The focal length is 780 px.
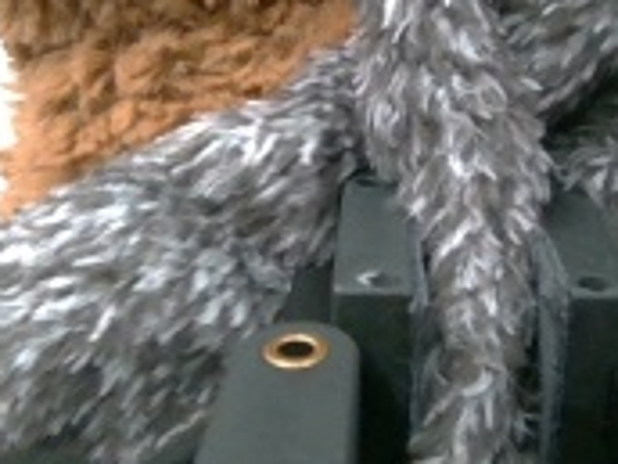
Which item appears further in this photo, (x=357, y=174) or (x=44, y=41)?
(x=44, y=41)

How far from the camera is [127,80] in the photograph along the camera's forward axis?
156 mm

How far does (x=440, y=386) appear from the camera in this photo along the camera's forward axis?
0.262ft

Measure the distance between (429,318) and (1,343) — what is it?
44 millimetres

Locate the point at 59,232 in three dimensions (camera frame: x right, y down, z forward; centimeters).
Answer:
(-2.7, 0.0, 8.9)

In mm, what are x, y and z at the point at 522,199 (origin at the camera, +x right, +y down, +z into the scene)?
(24, -4, 84)

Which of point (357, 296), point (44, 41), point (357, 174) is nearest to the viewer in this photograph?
point (357, 296)

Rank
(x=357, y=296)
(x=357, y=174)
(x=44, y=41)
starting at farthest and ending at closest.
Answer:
(x=44, y=41) > (x=357, y=174) > (x=357, y=296)

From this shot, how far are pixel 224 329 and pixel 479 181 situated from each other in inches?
1.28

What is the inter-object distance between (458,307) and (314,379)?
0.020 meters

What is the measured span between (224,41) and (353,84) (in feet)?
0.207

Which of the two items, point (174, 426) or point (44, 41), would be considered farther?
point (44, 41)

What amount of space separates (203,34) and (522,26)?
81 mm

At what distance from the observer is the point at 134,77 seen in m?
0.155

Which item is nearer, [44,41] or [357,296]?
[357,296]

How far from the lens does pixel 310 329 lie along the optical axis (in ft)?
0.240

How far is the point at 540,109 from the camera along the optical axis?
0.305ft

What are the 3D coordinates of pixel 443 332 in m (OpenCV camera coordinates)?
(0.014, 0.010, 0.081)

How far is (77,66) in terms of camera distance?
0.515ft

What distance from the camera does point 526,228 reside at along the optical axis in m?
0.084

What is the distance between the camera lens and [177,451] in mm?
72

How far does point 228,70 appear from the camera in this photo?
0.155 meters
